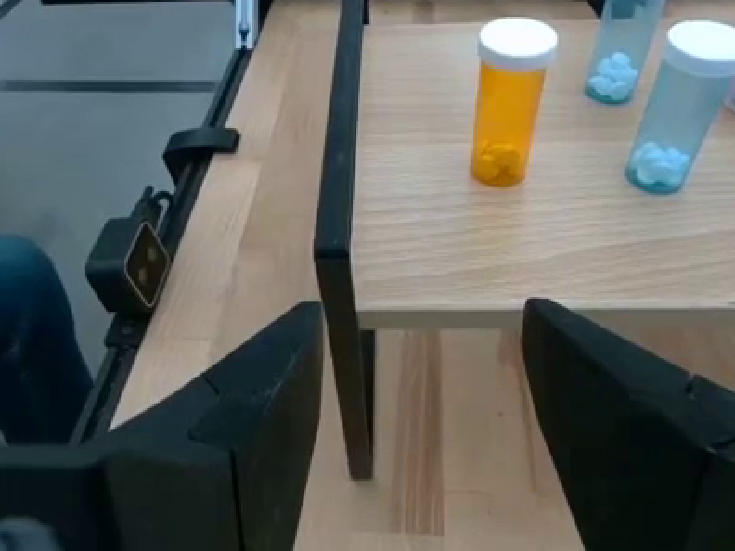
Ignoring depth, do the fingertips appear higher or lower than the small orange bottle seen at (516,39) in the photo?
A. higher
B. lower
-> B
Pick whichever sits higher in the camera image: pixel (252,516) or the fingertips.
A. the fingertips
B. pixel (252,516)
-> A
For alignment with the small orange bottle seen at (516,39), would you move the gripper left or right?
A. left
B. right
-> B
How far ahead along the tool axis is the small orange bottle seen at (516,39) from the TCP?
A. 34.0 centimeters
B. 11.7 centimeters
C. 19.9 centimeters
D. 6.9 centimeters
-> B
